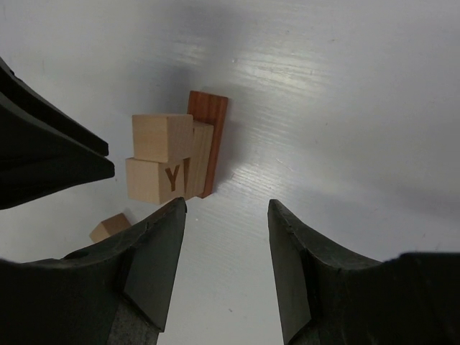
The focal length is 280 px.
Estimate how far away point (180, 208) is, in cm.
14.2
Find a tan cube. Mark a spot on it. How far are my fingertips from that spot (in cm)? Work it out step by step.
Where the fingertips would meet: at (225, 206), depth ≈ 14.9 cm
Tan cube: at (163, 136), depth ≈ 18.0 cm
Forward = object depth - fingertip depth = 18.0 - 14.9 = 3.1 cm
Right of the fingertips ≈ -4.1 cm
Down from the fingertips ≈ -4.1 cm
Distance = sqrt(forward^2 + right^2 + down^2) = sqrt(3.1^2 + (-4.1)^2 + (-4.1)^2) = 6.6 cm
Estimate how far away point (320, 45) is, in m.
0.198
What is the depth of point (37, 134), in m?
0.168
